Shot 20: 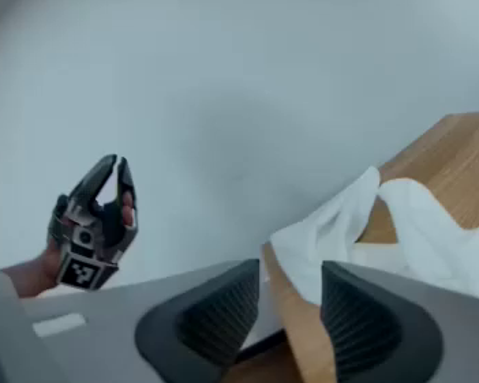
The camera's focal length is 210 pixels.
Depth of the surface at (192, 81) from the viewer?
The camera is 748 millimetres from the surface at (192, 81).
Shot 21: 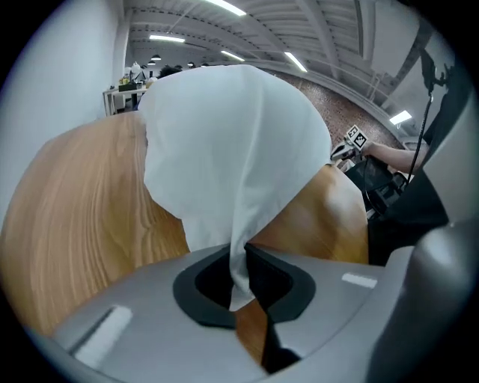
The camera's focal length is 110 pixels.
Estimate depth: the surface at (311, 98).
3213 millimetres.
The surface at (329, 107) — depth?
About 2899 millimetres from the camera.
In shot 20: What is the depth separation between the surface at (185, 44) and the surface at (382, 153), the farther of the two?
It's 131 millimetres deeper.
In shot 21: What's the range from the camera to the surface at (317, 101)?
It's about 3099 millimetres away.
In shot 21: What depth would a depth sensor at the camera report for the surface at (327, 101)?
It's 2871 millimetres away.
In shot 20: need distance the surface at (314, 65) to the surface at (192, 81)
Around 525 millimetres, point to point.
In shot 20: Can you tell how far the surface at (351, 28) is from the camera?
Depth: 697 millimetres.
